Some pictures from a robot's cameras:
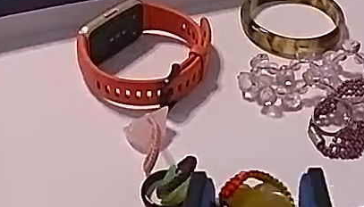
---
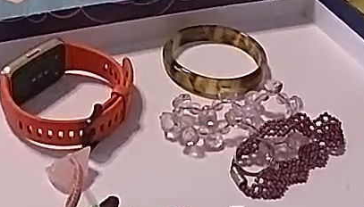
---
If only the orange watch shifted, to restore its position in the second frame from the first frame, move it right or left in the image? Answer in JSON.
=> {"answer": "left"}
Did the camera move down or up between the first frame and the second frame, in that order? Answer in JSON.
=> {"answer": "up"}
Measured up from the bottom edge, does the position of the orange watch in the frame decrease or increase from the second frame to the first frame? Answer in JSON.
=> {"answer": "increase"}
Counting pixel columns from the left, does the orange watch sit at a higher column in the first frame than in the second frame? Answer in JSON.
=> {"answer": "yes"}
